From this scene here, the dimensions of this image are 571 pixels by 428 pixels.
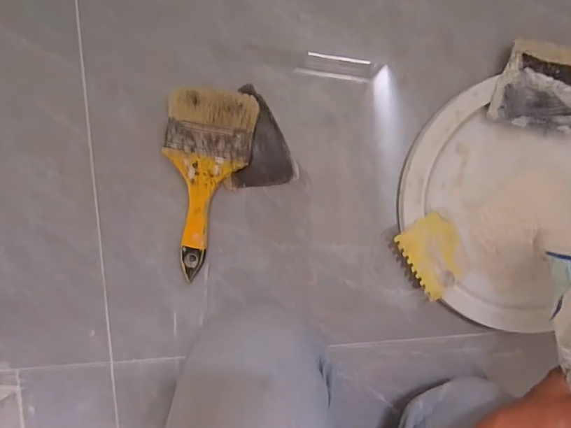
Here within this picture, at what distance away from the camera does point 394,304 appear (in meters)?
0.522

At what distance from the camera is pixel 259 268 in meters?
0.510

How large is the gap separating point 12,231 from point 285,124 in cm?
34.2

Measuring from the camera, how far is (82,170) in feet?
1.614

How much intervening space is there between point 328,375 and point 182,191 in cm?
26.2

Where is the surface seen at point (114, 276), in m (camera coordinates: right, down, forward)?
(-0.203, 0.074, 0.506)

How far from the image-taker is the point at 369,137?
0.508m

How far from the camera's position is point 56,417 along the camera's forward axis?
1.735ft

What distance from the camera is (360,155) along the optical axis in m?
0.511

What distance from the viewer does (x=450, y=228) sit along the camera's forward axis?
0.503m

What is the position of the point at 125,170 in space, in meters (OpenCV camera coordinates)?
(-0.186, -0.050, 0.498)

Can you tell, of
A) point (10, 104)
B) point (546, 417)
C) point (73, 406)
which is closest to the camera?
point (546, 417)

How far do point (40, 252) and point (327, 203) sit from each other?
343mm

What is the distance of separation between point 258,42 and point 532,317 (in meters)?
0.461

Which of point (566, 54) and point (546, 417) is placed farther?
point (566, 54)

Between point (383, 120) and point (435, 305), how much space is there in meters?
0.235

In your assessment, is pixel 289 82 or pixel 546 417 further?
pixel 289 82

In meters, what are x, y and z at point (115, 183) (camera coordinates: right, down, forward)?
(-0.198, -0.036, 0.500)

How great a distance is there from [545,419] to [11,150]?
59.1 centimetres

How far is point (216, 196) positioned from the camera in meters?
0.498

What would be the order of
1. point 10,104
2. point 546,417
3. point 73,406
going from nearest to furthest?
point 546,417 < point 10,104 < point 73,406

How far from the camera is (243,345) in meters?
0.412

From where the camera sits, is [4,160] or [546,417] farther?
[4,160]
